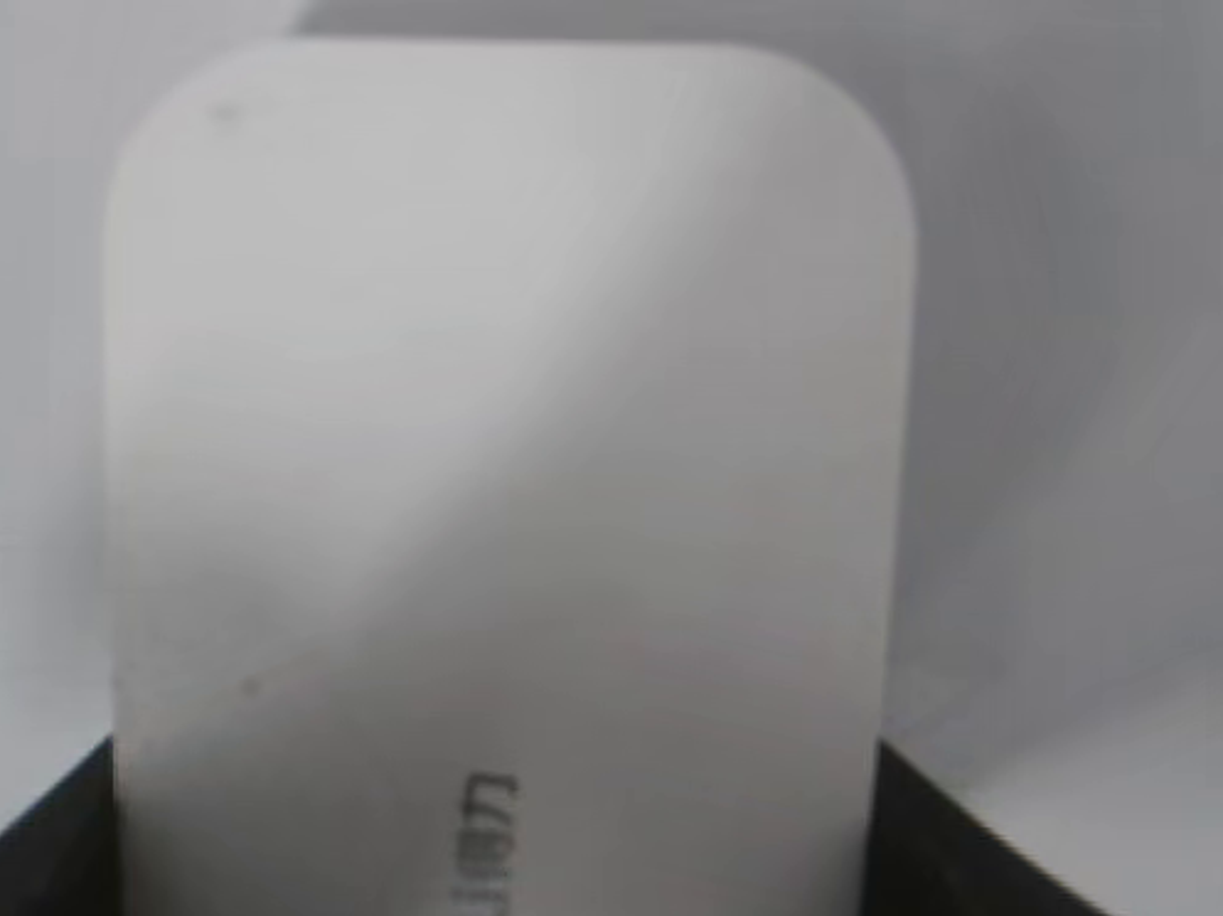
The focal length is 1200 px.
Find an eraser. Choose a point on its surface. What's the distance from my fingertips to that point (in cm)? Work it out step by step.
Where the fingertips would meet: pixel (481, 799), depth: about 12.1 cm
Eraser: pixel (513, 567), depth: about 9.2 cm
Ahead = object depth - fingertip depth = 9.2 - 12.1 = -2.9 cm
Right of the fingertips: about 0.3 cm
Down from the fingertips: about -2.4 cm
Distance = sqrt(ahead^2 + right^2 + down^2) = sqrt((-2.9)^2 + 0.3^2 + (-2.4)^2) = 3.8 cm
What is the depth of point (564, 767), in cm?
9.4
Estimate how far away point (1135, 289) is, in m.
0.124
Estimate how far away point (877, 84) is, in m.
0.122
